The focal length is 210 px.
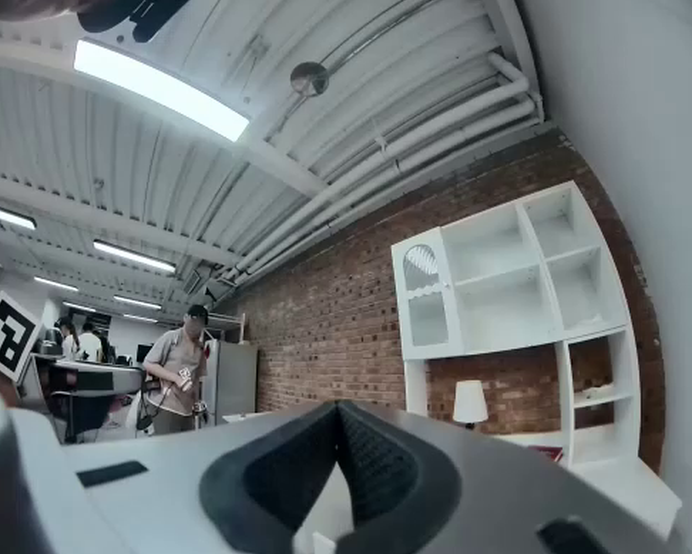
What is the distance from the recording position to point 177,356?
1.392 m

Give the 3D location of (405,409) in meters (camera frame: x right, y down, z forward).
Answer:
(0.382, 0.835, 1.194)

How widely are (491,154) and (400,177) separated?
27.20 inches

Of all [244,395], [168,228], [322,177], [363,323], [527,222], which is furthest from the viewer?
[168,228]

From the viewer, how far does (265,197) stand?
211.3cm

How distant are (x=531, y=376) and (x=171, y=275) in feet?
16.530

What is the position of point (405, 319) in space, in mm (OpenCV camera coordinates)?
(301, 215, 1055)

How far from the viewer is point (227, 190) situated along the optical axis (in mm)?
1958

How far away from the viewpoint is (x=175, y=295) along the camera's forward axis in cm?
433.1

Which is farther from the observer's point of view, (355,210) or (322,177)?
(322,177)

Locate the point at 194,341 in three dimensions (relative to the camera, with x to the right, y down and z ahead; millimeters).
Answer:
(-1294, 528, 1544)

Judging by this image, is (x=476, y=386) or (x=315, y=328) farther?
(x=315, y=328)

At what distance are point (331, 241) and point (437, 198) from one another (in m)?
1.088

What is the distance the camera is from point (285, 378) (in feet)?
6.728

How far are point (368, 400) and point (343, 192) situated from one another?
1.696 metres

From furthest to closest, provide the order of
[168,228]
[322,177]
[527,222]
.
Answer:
1. [168,228]
2. [322,177]
3. [527,222]

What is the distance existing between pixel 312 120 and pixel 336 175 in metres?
0.593

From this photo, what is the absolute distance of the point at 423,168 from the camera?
1435 millimetres

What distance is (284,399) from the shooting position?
1973mm

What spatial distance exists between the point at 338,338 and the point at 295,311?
71.3 centimetres

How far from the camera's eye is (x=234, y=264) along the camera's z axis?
310.0cm

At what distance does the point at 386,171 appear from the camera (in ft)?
4.849

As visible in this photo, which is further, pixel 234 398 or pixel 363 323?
pixel 234 398
